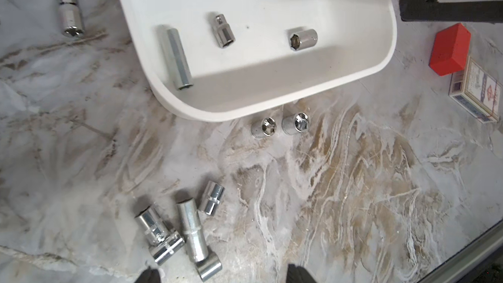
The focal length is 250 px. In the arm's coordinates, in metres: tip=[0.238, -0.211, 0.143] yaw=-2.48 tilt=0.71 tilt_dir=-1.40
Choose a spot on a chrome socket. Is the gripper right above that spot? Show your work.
Chrome socket: pixel (213, 192)
Where the gripper would land: (168, 221)
Offset right in the image ≈ 0.035 m
Offset up in the image ≈ 0.022 m
Image right, in the arm's axes = (cos(yaw), sin(yaw)) = (cos(-2.48), sin(-2.48)) = (-0.789, -0.614)
Image up, in the arm's axes = (-sin(yaw), cos(yaw)) = (0.614, -0.789)
Move = offset right * image right + offset up * image up = 0.035 * (-0.789, -0.614) + 0.022 * (0.614, -0.789) = (-0.014, -0.039) m
Target = tip + move = (0.238, -0.211) + (-0.014, -0.039) = (0.224, -0.250) m
Distance to move = sqrt((-0.014)^2 + (-0.039)^2) = 0.041 m
Lined up (within 0.02 m)? 0.041 >= 0.02, so no
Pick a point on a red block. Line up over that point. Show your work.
Red block: pixel (448, 59)
Where the gripper would land: (168, 221)
Offset right in the image ≈ 0.362 m
Offset up in the image ≈ 0.178 m
Image right, in the arm's axes = (cos(yaw), sin(yaw)) = (cos(-2.48), sin(-2.48)) = (-0.789, -0.614)
Image up, in the arm's axes = (-sin(yaw), cos(yaw)) = (0.614, -0.789)
Move = offset right * image right + offset up * image up = 0.362 * (-0.789, -0.614) + 0.178 * (0.614, -0.789) = (-0.176, -0.363) m
Target = tip + move = (0.238, -0.211) + (-0.176, -0.363) = (0.062, -0.574) m
Distance to move = sqrt((-0.176)^2 + (-0.363)^2) = 0.403 m
Lined up before the move (within 0.02 m)? 0.403 >= 0.02, so no
